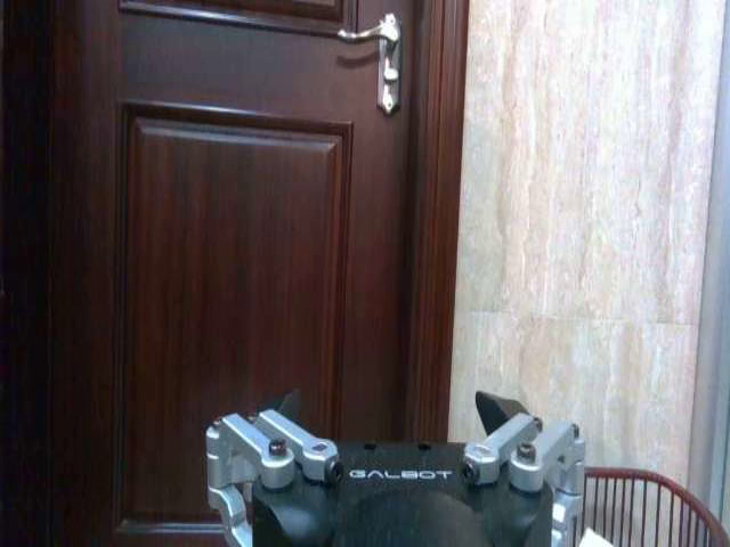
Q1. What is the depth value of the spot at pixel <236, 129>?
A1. From where the picture was taken, the spot at pixel <236, 129> is about 72.8 cm away.

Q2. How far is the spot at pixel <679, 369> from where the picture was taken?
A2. From the lens, the spot at pixel <679, 369> is about 71.7 cm away.

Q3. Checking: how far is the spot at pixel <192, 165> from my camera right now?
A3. In this image, the depth of the spot at pixel <192, 165> is roughly 72.3 cm.

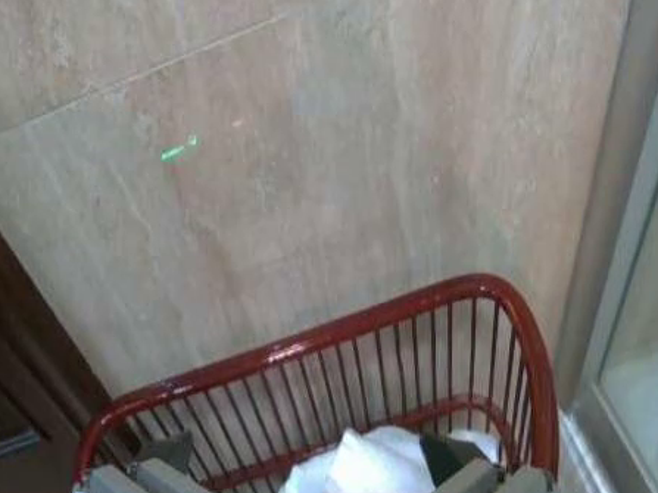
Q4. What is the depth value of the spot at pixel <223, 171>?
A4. From where the picture was taken, the spot at pixel <223, 171> is about 36.6 cm away.

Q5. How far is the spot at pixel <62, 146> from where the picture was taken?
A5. From the lens, the spot at pixel <62, 146> is about 32.8 cm away.

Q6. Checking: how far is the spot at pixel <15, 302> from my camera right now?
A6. In this image, the depth of the spot at pixel <15, 302> is roughly 36.3 cm.

